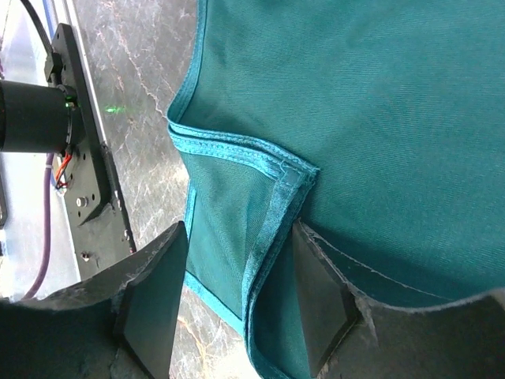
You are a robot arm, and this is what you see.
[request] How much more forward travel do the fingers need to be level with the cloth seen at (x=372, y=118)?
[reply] 2.1 cm
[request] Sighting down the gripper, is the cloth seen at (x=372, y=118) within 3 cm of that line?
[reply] no
